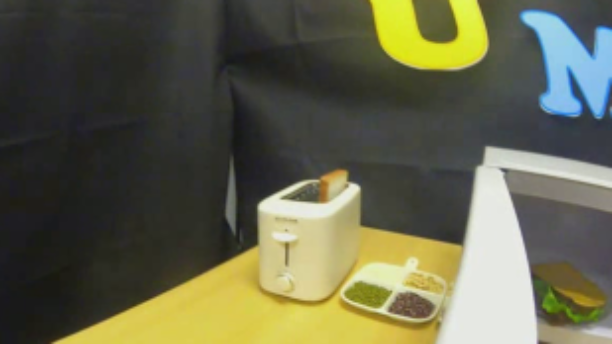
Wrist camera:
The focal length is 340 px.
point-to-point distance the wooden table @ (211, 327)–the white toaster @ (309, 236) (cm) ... 19.3
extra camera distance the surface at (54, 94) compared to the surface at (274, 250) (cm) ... 11.3
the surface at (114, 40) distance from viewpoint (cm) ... 68.8
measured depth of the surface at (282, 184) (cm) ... 98.9
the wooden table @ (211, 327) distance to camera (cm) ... 39.7
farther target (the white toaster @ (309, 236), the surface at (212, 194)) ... surface at (212, 194)
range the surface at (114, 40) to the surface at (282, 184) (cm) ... 63.8
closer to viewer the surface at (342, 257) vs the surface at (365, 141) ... surface at (342, 257)
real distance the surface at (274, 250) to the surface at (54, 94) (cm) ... 59.7
